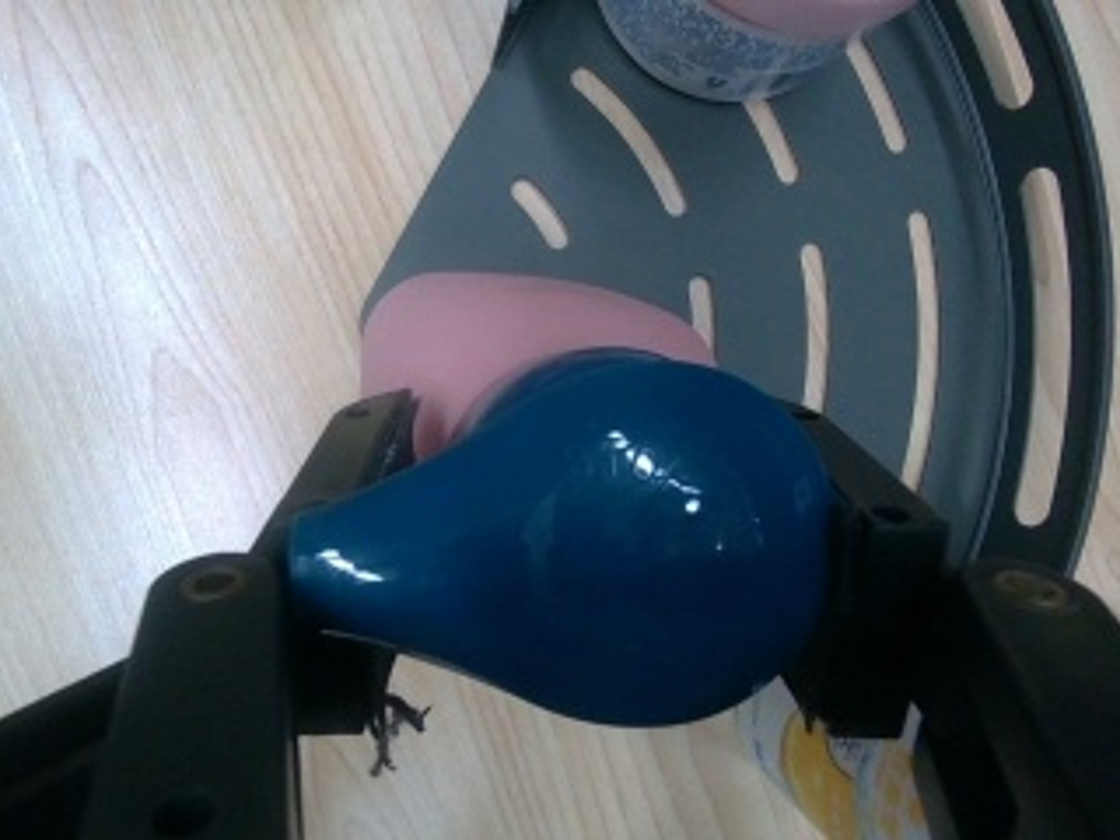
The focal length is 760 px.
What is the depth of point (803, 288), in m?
0.252
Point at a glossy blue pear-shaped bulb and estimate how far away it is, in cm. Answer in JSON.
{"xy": [586, 561], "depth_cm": 7.6}
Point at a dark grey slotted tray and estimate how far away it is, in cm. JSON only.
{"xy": [537, 138], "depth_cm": 23.9}
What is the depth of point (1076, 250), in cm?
23.1
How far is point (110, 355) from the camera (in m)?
0.228
